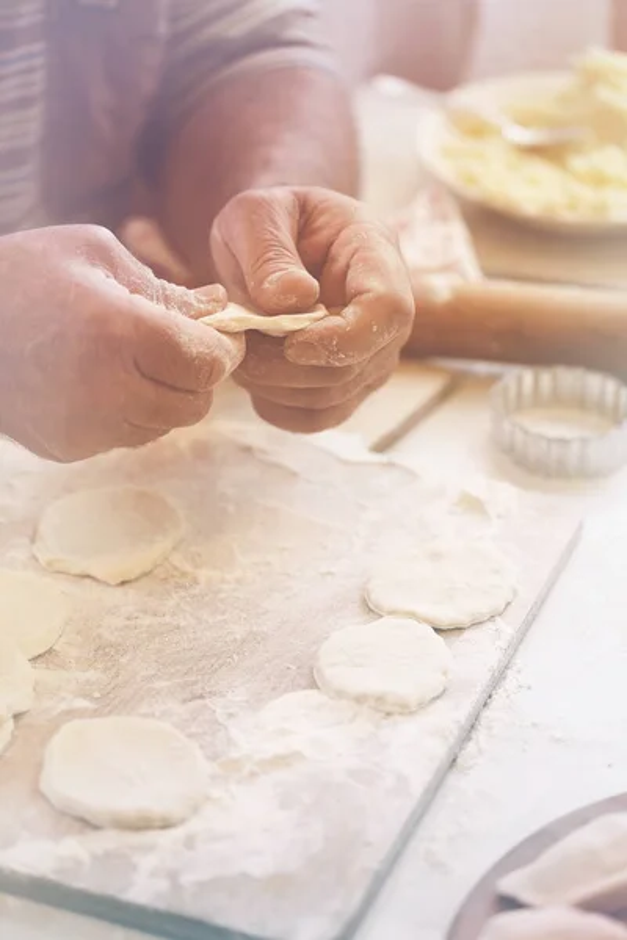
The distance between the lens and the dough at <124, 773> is 86.7 centimeters.
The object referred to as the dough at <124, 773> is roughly 7.2 centimeters long.
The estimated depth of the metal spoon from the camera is 148.7 centimeters.
